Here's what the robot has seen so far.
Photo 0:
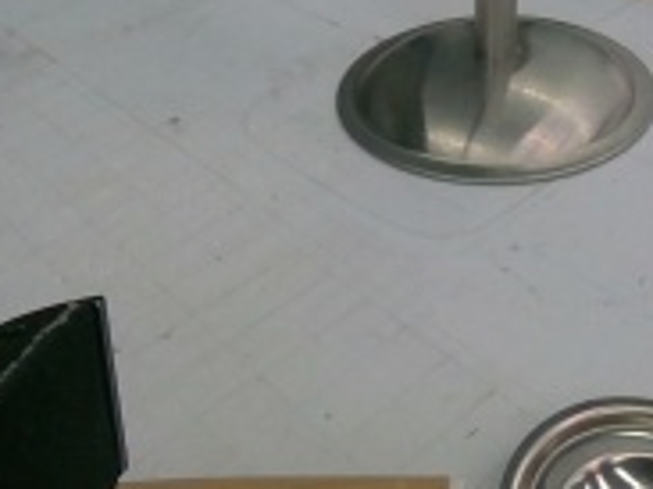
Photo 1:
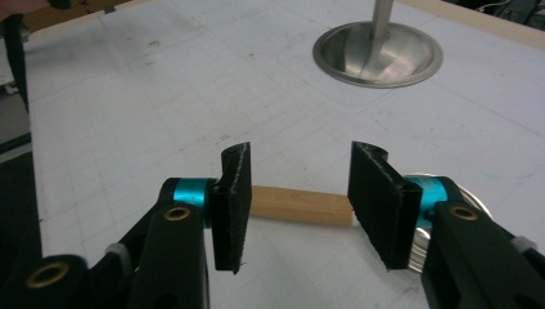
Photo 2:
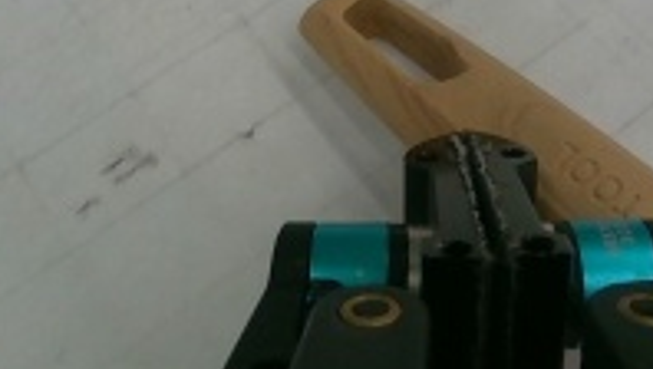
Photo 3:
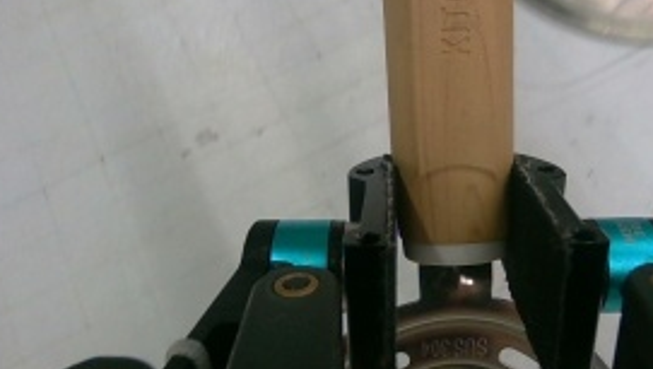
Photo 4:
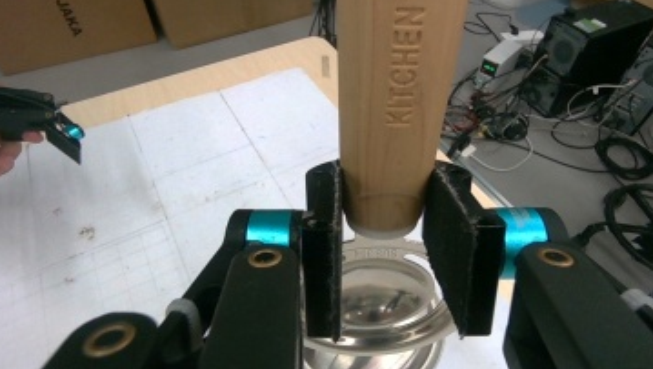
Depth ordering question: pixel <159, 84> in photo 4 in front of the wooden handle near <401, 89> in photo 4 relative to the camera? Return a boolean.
false

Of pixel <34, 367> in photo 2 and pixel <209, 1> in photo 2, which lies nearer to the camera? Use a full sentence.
Of pixel <209, 1> in photo 2 and pixel <34, 367> in photo 2, the one nearer the lens is pixel <34, 367> in photo 2.

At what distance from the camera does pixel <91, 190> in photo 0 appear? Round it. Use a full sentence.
The camera depth at pixel <91, 190> in photo 0 is 34 centimeters.

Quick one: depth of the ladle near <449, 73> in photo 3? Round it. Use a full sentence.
The estimated depth of the ladle near <449, 73> in photo 3 from the camera is 9 centimeters.

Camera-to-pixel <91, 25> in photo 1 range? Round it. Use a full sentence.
The depth of pixel <91, 25> in photo 1 is 47 centimeters.

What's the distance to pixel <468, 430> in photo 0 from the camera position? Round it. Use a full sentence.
The distance from the camera to pixel <468, 430> in photo 0 is 22 centimeters.

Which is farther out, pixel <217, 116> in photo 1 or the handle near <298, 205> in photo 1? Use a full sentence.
When pixel <217, 116> in photo 1 and the handle near <298, 205> in photo 1 are compared by camera distance, the farther is pixel <217, 116> in photo 1.

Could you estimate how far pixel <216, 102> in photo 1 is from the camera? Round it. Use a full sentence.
The camera is separated from pixel <216, 102> in photo 1 by 30 centimeters.

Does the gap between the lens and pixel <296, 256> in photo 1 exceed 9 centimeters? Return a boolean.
true

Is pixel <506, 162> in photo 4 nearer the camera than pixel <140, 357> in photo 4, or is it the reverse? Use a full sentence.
Of the two, pixel <506, 162> in photo 4 and pixel <140, 357> in photo 4, the one nearest the camera is pixel <140, 357> in photo 4.

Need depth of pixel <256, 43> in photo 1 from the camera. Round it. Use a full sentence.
Measured from the camera, pixel <256, 43> in photo 1 is 37 centimeters away.

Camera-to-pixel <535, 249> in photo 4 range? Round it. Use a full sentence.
The estimated depth of pixel <535, 249> in photo 4 from the camera is 7 centimeters.

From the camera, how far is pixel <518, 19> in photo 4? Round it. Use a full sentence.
Along the camera's viewing axis, pixel <518, 19> in photo 4 is 202 centimeters out.

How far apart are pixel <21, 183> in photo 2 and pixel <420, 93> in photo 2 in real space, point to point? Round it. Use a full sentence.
A string stretched from pixel <21, 183> in photo 2 to pixel <420, 93> in photo 2 would measure 7 centimeters.

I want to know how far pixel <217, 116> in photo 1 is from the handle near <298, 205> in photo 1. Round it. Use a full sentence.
The distance separating pixel <217, 116> in photo 1 and the handle near <298, 205> in photo 1 is roughly 14 centimeters.

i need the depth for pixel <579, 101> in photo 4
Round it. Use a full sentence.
The distance between the lens and pixel <579, 101> in photo 4 is 146 centimeters.

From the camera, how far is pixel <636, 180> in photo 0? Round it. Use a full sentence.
From the lens, pixel <636, 180> in photo 0 is about 30 centimeters away.

